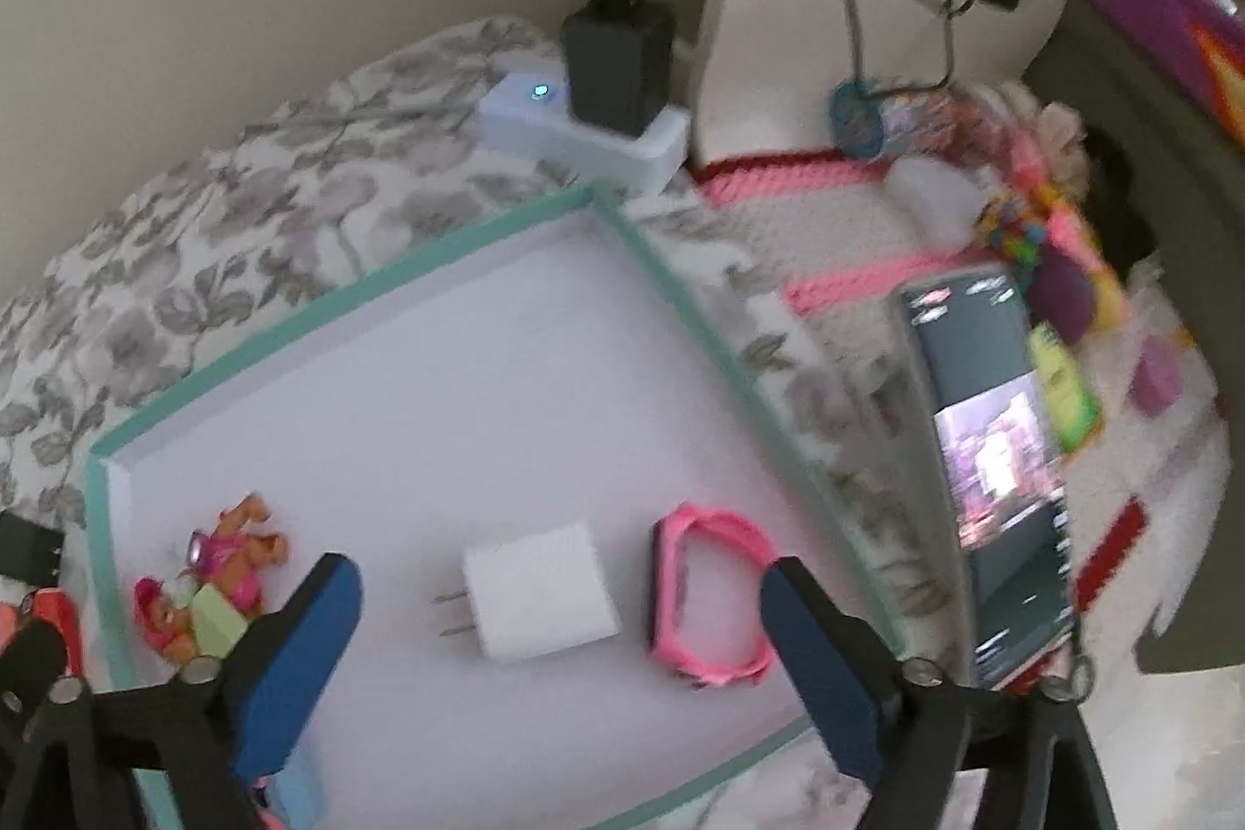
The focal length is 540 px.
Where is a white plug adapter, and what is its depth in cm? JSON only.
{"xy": [538, 600], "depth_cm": 15.8}
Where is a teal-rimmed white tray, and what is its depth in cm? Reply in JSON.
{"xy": [337, 299], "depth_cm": 22.0}
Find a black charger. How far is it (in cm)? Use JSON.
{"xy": [617, 63], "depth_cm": 20.4}
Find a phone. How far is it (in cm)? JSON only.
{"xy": [984, 473], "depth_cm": 14.5}
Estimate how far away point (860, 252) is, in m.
0.26
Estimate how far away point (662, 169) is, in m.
0.26
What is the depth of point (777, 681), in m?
0.16
